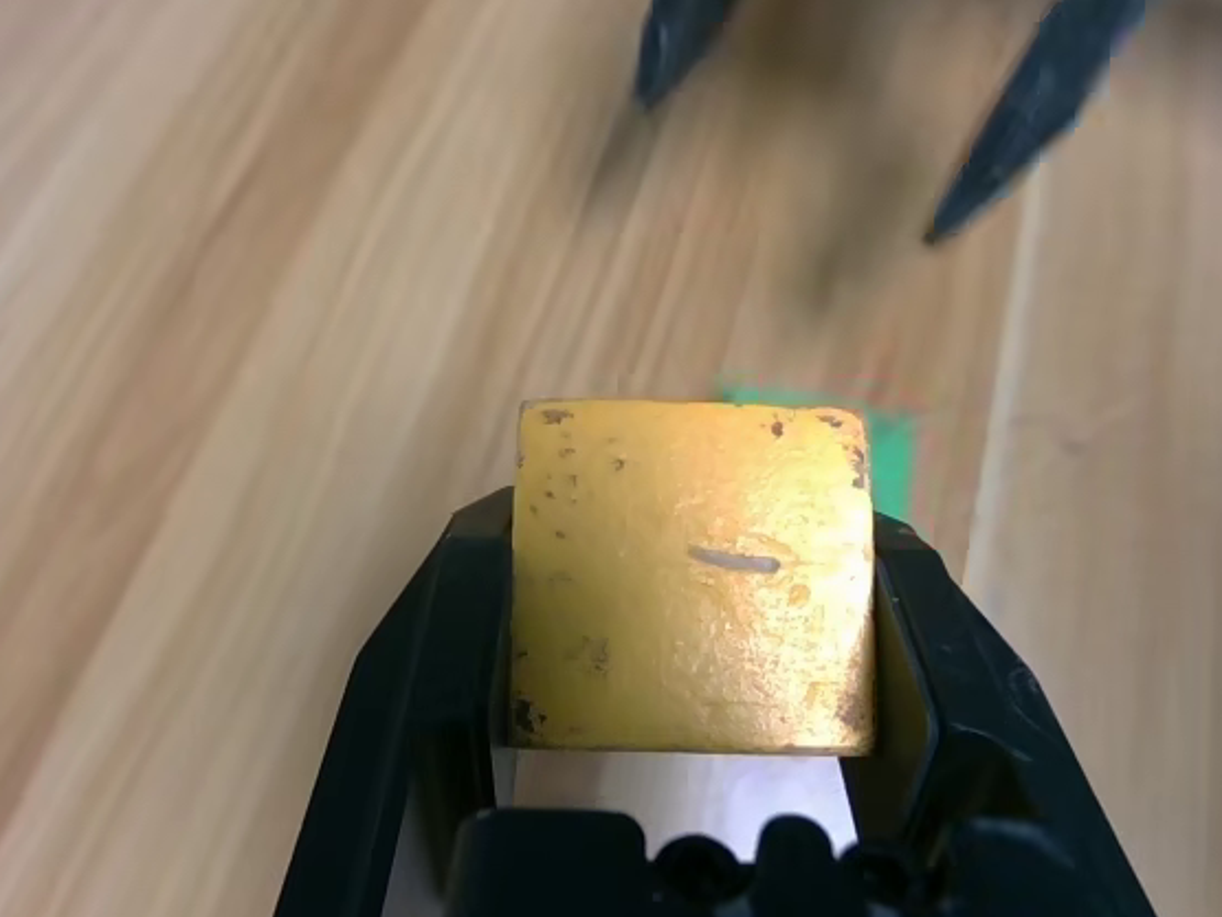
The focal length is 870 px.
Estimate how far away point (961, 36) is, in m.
0.308
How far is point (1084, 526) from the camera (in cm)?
24.2
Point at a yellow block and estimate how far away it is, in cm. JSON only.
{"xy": [693, 539], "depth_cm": 10.0}
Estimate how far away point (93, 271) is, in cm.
27.1
